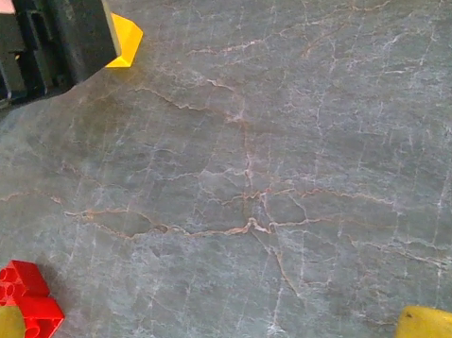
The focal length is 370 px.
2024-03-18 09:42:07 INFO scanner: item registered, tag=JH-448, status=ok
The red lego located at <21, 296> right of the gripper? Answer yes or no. No.
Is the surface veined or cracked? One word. Yes
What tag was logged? JH-448
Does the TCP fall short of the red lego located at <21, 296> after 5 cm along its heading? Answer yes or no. Yes.
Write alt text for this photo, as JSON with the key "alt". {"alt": "A grey stone-like surface with brown veins, with colourful objects at its edges"}
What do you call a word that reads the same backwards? A palindrome
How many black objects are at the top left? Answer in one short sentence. There is one black object at the top left.
